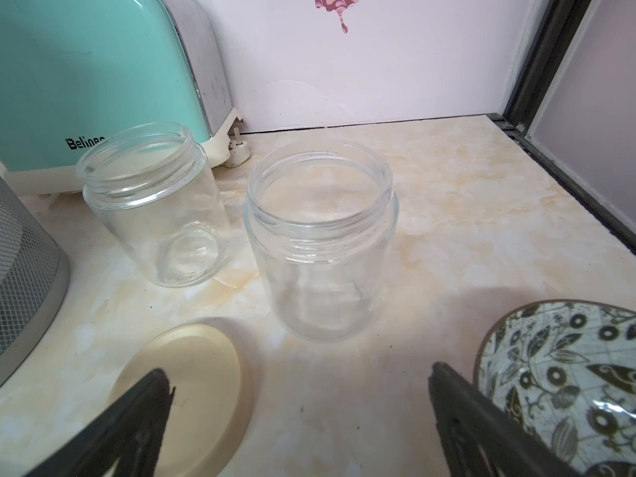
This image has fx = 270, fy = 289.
<question>In this picture, how far from the camera is the spot at pixel (398, 262), in centimetres? A rough figure will do. Just the number.</question>
<answer>23</answer>
<question>Depth of the spot at pixel (166, 320) minus depth of the spot at pixel (312, 246), in centimetres? A rough figure will do. Just the number.</question>
<answer>8</answer>
<question>What's the camera depth reading for the spot at pixel (384, 307), in centimetres? A rough figure will do. Just the number.</question>
<answer>21</answer>
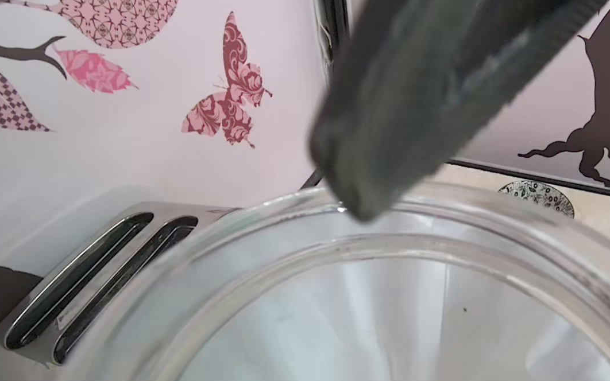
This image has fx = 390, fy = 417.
<question>In this picture, how far from the camera is the spot at pixel (115, 133), in centimetres? A rough figure will do. Just the number.</question>
<answer>49</answer>
<question>Depth of the spot at pixel (92, 249) minus depth of the spot at pixel (40, 331), in centimetres? A rough figure will do. Just the number.</question>
<answer>7</answer>
<question>What's the camera depth reading for the spot at pixel (34, 288), in centimetres? A rough figure will do. Just the number.</question>
<answer>45</answer>
